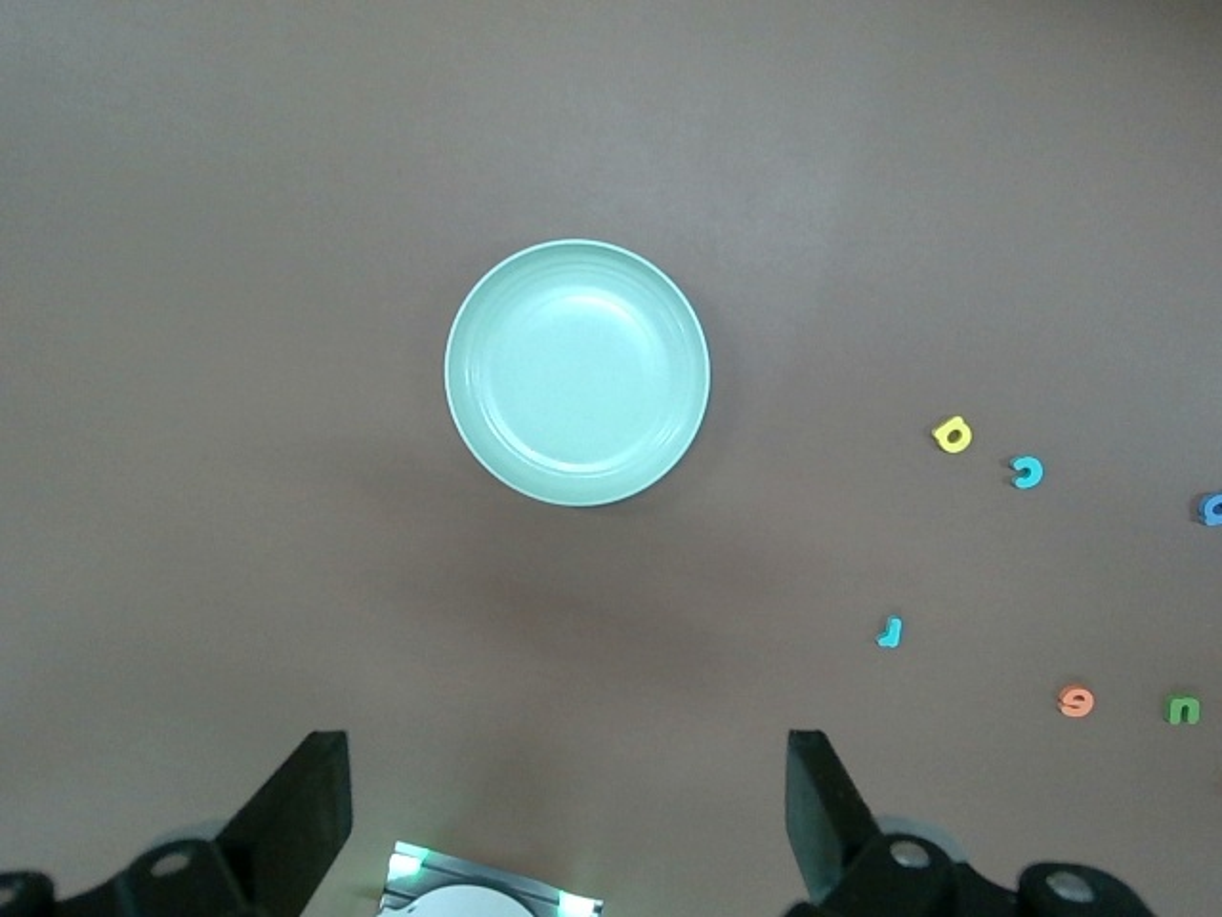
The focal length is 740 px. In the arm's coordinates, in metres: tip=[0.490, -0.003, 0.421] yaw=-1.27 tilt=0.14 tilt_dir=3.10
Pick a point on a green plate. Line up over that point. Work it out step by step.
Green plate: at (575, 352)
Spot straight below the gripper: (629, 427)
Offset right in the image ≈ -0.040 m
Offset up in the image ≈ 0.057 m
Image right, in the arm's axes = (cos(yaw), sin(yaw)) = (cos(-1.27), sin(-1.27)) = (0.296, -0.955)
Image up, in the arm's axes = (-sin(yaw), cos(yaw)) = (0.955, 0.296)
Move = offset right × image right + offset up × image up = -0.040 × (0.296, -0.955) + 0.057 × (0.955, 0.296) = (0.043, 0.055) m
Goal = tip + move = (0.490, -0.003) + (0.043, 0.055) = (0.533, 0.052) m
Length of the move = √(0.043² + 0.055²) = 0.070 m
Lined up already (within 0.02 m)? 0.070 ≥ 0.02, so no
